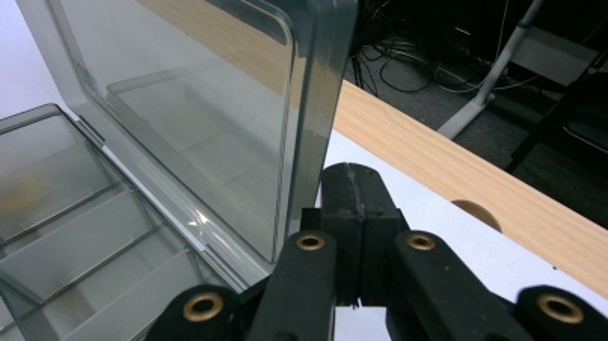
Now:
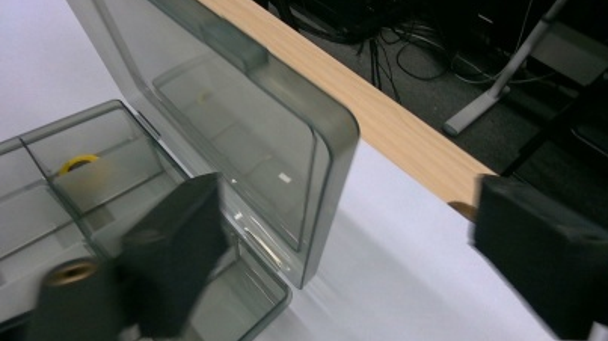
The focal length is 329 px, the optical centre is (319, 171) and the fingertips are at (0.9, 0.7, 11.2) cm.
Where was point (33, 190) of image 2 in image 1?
out of view
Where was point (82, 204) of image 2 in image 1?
[5, 231]
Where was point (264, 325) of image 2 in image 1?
out of view
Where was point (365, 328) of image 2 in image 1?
out of view
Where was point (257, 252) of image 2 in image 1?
[221, 276]
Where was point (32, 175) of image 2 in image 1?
out of view
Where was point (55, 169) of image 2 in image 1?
out of view
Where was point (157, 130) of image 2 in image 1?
[102, 136]
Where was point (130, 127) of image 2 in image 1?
[70, 136]
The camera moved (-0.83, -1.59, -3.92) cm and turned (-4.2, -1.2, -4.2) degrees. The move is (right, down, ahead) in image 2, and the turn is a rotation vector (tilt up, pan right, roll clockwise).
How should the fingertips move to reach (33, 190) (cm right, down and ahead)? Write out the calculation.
Same point in image 1: out of view, so can't triangulate
Depth ≈ 19.1 cm
Right of the camera = (x − centre x) × depth / focal length = (33 − 319) × 19.1 / 329 = -16.6 cm
Down from the camera = (y − centre y) × depth / focal length = (190 − 171) × 19.1 / 329 = 1.1 cm
From the fingertips = (right, down, depth) − fingertips = (-16.6, 1.1, 19.1) − (0.9, 0.7, 11.2) = (-17.5, 0.4, 7.9) cm
If I closed now, would that point be between the fingertips? no
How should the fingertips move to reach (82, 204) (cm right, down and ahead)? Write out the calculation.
Same point in image 1: (5, 231)
Lens distortion: small
Corrected for the turn = (5, 231) rotated by (4.2, 1.2, 4.2) degrees = (18, 183)
Shift in x = 18 − 82 = -64 px
Pixels from centre = 18 − 319 = -301 px
Depth = (focal length × move right − pixels from centre × move ahead) / shift = (329 × (-0.83) − (-301) × (-3.92)) / (-64) = (-273.07 − 1179.92) / (-64) = -1452.99 / (-64) = 22.7 cm
Right of the camera = (x − centre x) × depth / focal length = (82 − 319) × 22.7 / 329 = -16.4 cm
Down from the camera = (y − centre y) × depth / focal length = (204 − 171) × 22.7 / 329 = 2.3 cm
From the fingertips = (right, down, depth) − fingertips = (-16.4, 2.3, 22.7) − (0.9, 0.7, 11.2) = (-17.3, 1.6, 11.5) cm
If I closed now, would that point be between the fingertips? no
